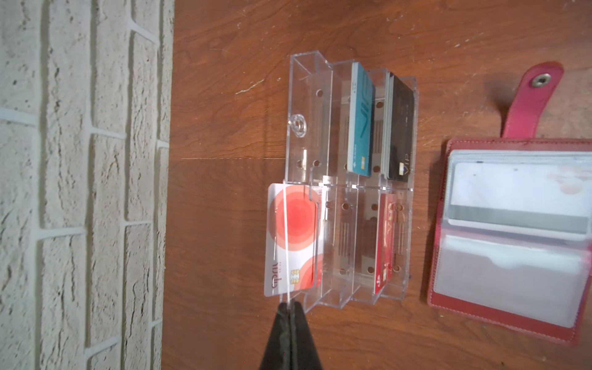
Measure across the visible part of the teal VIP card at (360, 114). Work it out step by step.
Real size ≈ 8.6 cm
Edges: (358, 173), (363, 69)
Size in the image = √((363 - 358)² + (173 - 69)²) = 104 px
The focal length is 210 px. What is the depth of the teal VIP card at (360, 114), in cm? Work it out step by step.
Depth = focal length · real size / size in the image = 210 · 8.6 / 104 = 17.4 cm
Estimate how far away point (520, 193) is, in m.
0.172
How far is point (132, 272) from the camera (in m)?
0.358
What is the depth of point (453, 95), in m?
0.206
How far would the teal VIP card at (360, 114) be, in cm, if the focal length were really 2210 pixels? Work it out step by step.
Depth = focal length · real size / size in the image = 2210 · 8.6 / 104 = 182.8 cm
